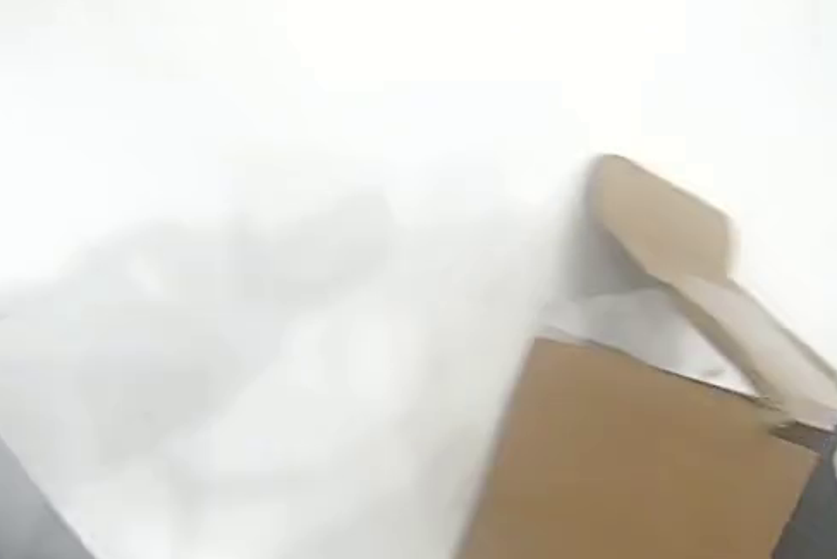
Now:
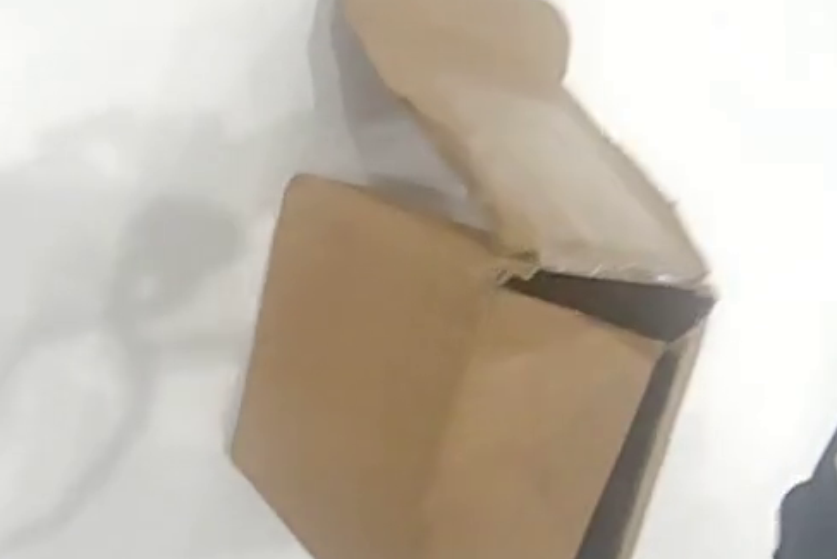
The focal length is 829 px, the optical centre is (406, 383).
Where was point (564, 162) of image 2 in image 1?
[766, 350]
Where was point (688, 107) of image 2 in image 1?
[805, 310]
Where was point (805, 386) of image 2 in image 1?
out of view
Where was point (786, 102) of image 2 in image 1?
out of view
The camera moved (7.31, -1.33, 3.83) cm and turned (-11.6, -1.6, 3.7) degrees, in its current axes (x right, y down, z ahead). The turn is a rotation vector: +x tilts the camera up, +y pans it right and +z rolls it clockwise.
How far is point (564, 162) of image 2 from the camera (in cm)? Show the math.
In image 1: (766, 350)
Lens distortion: small
Corrected for the turn = (766, 350) rotated by (11.6, 1.6, -3.7) degrees = (798, 151)
Disparity in x = 798 - 564 = 234 px
Pixels from centre = 798 - 406 = 392 px
Depth = (focal length * move right - pixels from centre * move ahead) / disparity = (829 * 7.31 - 392 * 3.83) / 234 = (6059.99 - 1501.36) / 234 = 4558.63 / 234 = 19.5 cm
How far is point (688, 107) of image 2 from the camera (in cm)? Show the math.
In image 1: (805, 310)
Lens distortion: small
Corrected for the turn = (805, 310) rotated by (11.6, 1.6, -3.7) degrees = (841, 105)
Disparity in x = 841 - 688 = 153 px
Pixels from centre = 841 - 406 = 435 px
Depth = (focal length * move right - pixels from centre * move ahead) / disparity = (829 * 7.31 - 435 * 3.83) / 153 = (6059.99 - 1666.05) / 153 = 4393.94 / 153 = 28.7 cm
